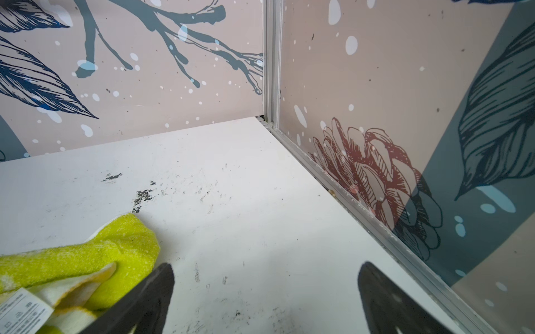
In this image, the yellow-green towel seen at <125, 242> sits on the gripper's left.
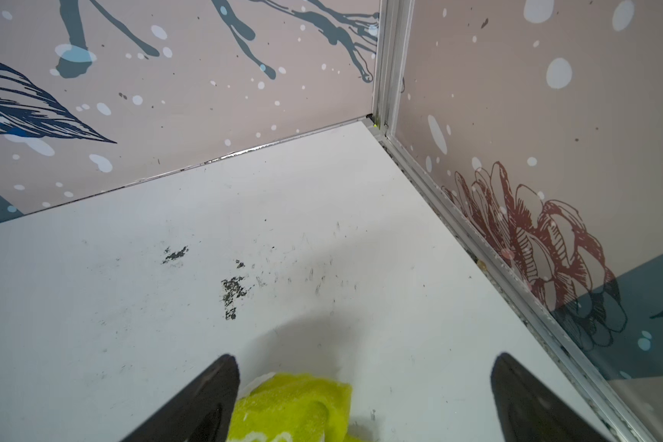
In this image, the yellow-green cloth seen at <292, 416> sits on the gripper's left.
